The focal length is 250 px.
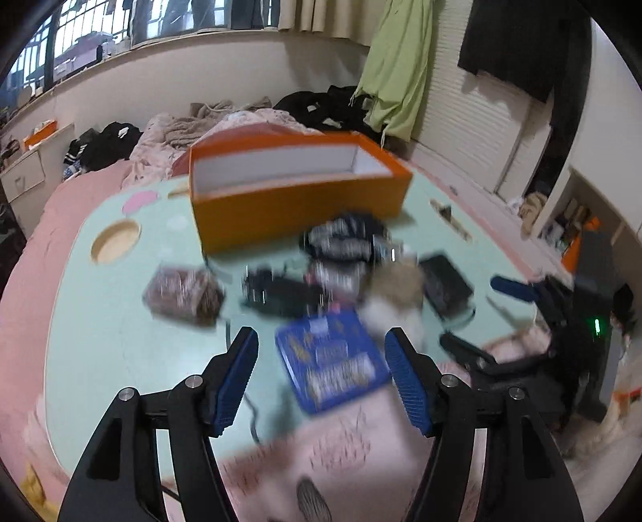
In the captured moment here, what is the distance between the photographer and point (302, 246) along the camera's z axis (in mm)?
211

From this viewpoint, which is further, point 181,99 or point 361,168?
point 181,99

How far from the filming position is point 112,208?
0.26 m

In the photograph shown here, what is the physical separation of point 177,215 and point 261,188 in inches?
5.36

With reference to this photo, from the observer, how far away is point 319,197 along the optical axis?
234 millimetres

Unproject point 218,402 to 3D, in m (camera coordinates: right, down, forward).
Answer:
(-0.030, 0.040, 0.063)

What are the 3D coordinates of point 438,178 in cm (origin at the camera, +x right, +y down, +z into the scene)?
(56.3, -43.2, 103.1)

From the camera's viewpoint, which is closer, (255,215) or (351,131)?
(255,215)

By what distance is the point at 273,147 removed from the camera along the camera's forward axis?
29.2 cm

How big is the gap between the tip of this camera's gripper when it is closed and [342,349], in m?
0.04

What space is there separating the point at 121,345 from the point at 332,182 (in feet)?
0.80

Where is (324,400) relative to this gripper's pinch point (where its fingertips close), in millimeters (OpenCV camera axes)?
(3, 48, 13)

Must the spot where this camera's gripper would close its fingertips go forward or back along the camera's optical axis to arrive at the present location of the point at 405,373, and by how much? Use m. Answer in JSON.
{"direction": "back", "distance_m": 0.046}

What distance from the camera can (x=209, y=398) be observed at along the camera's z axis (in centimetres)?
6.4

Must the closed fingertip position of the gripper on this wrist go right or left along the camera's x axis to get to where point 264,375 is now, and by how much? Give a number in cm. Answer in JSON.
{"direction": "left", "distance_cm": 3.9}

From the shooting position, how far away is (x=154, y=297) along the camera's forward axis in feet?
0.56

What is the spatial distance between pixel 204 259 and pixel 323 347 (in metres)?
0.14

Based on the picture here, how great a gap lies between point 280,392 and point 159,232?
218 mm

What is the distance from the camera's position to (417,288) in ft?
0.61

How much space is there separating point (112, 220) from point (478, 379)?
0.43 meters

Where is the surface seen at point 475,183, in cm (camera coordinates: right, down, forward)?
(65.1, -36.1, 85.0)

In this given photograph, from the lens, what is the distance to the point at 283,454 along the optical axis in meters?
0.12

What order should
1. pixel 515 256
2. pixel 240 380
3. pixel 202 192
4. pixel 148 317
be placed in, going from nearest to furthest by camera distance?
pixel 240 380 → pixel 148 317 → pixel 202 192 → pixel 515 256

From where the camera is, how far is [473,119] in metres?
0.74

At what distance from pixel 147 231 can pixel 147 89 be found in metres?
1.26

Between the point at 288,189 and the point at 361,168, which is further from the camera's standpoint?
the point at 361,168

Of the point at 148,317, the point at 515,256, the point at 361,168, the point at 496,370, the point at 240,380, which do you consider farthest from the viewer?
the point at 515,256
